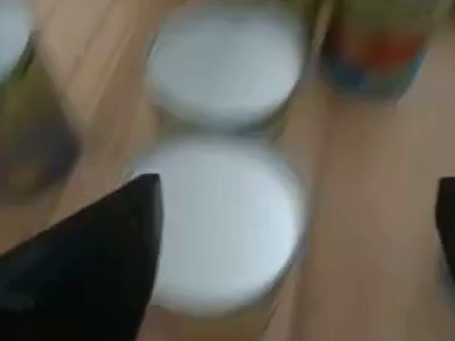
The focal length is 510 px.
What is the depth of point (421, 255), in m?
0.27
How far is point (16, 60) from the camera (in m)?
0.20
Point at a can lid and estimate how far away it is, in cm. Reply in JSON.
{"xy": [233, 194], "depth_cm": 17.6}
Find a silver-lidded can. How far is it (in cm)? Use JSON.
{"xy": [225, 55], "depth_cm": 21.3}
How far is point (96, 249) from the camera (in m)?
0.07
